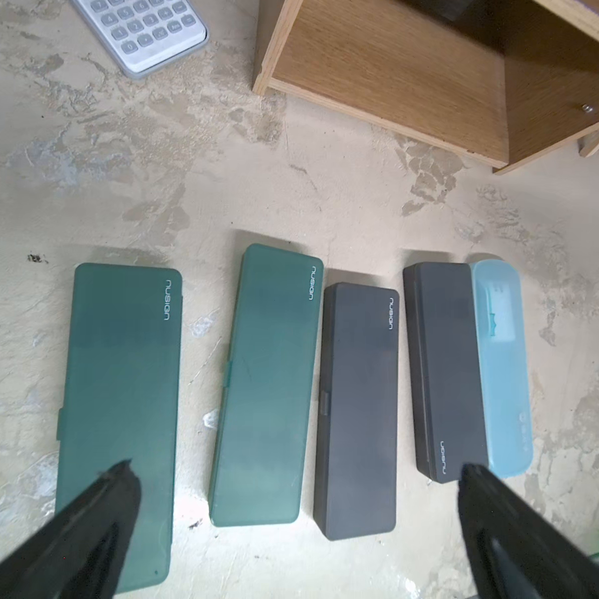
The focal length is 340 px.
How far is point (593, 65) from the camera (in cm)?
31.9
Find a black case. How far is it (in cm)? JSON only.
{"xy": [355, 477], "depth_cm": 27.6}
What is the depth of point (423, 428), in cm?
31.5
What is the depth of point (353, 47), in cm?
32.6
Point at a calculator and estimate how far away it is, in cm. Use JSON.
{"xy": [149, 32], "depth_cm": 26.3}
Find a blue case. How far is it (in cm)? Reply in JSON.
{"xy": [498, 302], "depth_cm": 37.0}
